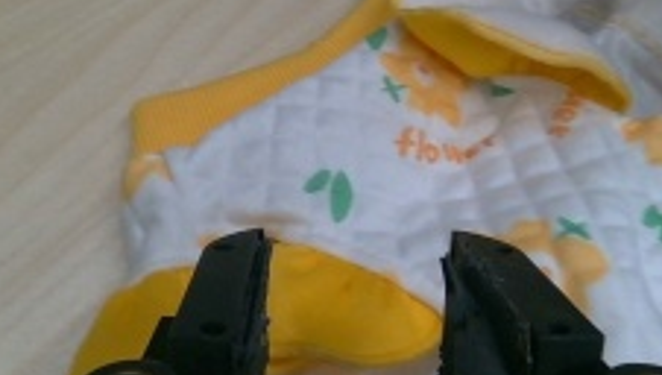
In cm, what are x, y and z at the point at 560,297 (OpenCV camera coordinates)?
(2.9, 1.4, 8.1)

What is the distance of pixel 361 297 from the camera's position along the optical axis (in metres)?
0.138

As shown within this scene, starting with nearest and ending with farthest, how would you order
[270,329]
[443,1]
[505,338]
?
[505,338] → [270,329] → [443,1]

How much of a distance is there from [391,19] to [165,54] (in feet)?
0.229

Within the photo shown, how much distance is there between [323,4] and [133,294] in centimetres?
12.8

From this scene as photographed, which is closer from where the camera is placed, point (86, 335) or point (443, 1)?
point (86, 335)

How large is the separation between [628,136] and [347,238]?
0.080 meters

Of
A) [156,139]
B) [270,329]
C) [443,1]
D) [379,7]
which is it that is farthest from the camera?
[379,7]

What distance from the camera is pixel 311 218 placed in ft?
0.503

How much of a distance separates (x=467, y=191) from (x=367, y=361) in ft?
0.185

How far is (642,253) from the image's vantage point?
15.4cm

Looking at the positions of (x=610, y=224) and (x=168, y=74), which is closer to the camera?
(x=610, y=224)

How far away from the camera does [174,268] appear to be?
0.462 feet

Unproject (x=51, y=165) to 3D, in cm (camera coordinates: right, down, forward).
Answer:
(-7.7, -0.6, 17.4)

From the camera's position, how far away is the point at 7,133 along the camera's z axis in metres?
0.177

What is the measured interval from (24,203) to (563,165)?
0.141 m

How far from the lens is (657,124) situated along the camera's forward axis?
17.3 cm

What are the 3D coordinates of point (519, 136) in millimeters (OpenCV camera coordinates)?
(50, -13, 174)

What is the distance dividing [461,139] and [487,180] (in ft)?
0.049

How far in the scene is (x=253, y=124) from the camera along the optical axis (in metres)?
0.167

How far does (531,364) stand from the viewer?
73mm

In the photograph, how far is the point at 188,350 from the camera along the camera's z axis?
0.072m

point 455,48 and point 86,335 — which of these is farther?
point 455,48
